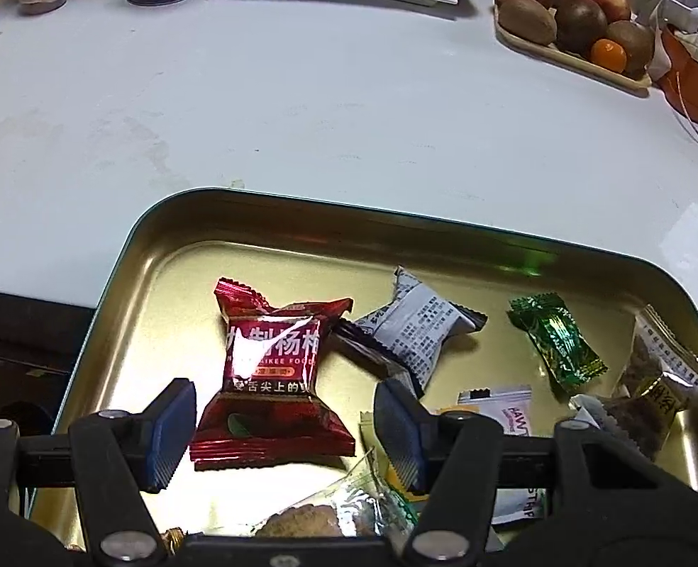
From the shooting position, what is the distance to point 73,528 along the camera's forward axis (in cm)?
17.8

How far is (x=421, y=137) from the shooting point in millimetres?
364

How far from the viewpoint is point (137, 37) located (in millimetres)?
411

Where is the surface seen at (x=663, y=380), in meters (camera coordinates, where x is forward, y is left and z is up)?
(0.210, -0.146, -0.045)

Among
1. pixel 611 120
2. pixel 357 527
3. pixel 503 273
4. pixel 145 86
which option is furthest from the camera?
pixel 611 120

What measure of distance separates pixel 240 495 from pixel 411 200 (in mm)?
202

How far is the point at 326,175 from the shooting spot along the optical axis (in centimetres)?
32.5

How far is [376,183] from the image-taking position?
0.327m

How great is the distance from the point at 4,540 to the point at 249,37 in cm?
45.2

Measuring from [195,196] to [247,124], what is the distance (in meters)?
0.123

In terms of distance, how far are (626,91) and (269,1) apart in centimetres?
38.4

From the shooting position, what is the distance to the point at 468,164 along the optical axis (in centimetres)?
35.3

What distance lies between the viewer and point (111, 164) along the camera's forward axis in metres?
0.306

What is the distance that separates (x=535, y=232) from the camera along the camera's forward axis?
0.322 m

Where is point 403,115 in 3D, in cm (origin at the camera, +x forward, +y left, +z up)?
(37.9, -4.2, 12.4)

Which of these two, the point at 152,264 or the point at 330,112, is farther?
the point at 330,112

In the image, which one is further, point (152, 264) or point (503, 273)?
point (503, 273)

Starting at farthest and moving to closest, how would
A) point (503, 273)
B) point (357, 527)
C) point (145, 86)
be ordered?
point (145, 86) > point (503, 273) > point (357, 527)

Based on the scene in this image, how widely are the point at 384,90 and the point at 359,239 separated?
187 mm

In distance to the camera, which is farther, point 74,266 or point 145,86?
point 145,86

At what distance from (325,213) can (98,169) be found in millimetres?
159

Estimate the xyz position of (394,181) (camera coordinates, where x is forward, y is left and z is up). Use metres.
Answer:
(0.330, -0.029, 0.064)

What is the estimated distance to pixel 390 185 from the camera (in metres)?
0.327
